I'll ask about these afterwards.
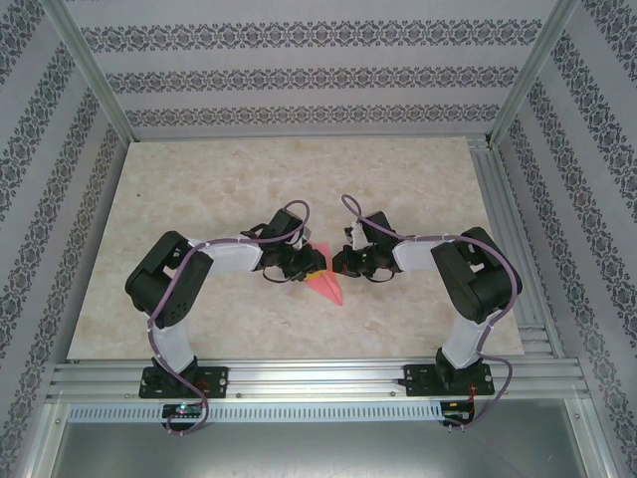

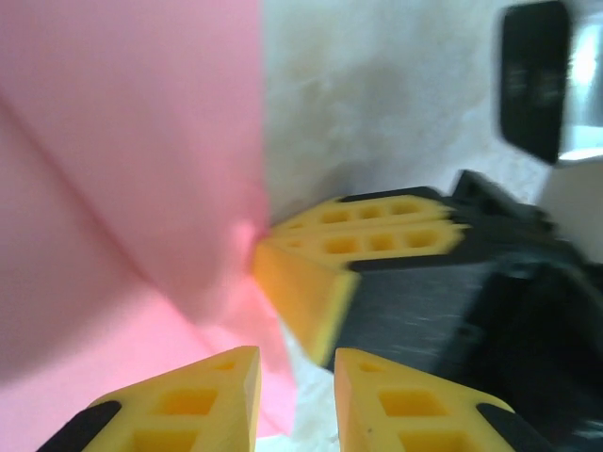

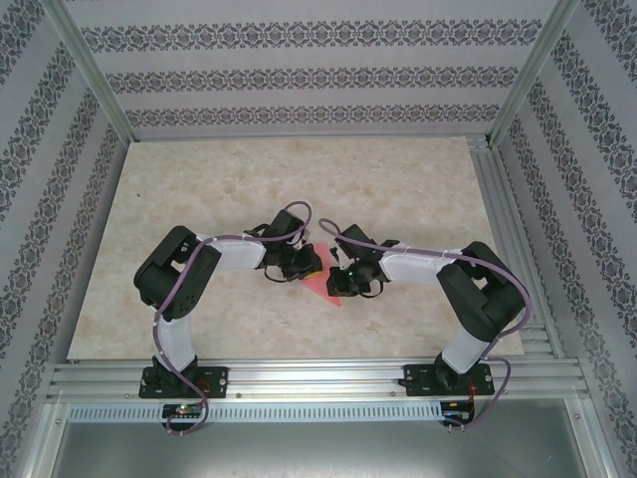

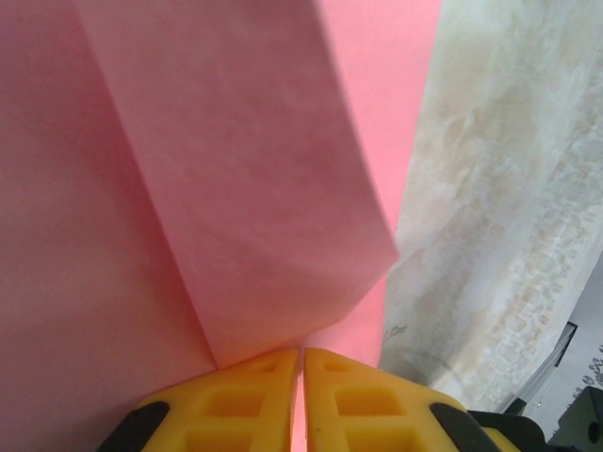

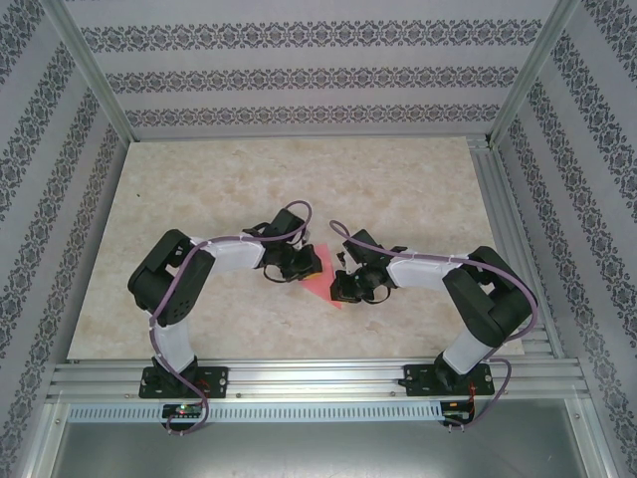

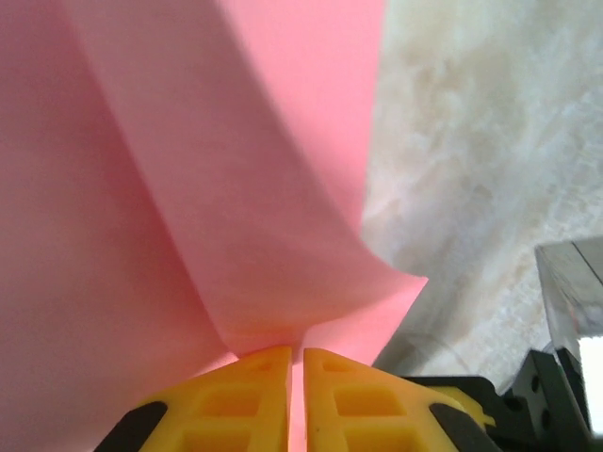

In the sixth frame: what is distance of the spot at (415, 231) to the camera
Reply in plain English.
Around 5.3 inches.

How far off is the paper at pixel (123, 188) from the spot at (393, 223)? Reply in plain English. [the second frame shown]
Approximately 3.0 inches.

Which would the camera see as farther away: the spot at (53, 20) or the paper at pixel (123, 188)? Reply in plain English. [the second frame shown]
The paper at pixel (123, 188) is farther.

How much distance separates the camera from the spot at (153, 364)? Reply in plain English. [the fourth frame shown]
Looks like 2.5 inches.

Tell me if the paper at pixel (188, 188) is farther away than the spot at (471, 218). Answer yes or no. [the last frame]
No.

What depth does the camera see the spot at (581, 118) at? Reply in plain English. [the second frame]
Somewhere near 3.4 inches.

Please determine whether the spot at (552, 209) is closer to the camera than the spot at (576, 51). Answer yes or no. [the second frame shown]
No.

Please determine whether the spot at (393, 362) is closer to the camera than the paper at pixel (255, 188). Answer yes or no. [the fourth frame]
No.

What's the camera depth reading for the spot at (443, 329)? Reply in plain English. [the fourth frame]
Roughly 6.2 inches from the viewpoint.

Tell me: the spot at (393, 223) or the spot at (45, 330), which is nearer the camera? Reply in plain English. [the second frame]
The spot at (45, 330), by the look of it.

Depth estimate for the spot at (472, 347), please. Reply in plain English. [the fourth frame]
Estimated at 8.0 inches.

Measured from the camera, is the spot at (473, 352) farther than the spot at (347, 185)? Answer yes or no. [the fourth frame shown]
Yes.

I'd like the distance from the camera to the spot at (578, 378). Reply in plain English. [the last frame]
I'd say 4.7 inches.

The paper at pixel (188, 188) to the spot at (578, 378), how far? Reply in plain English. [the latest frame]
It's about 5.3 inches.

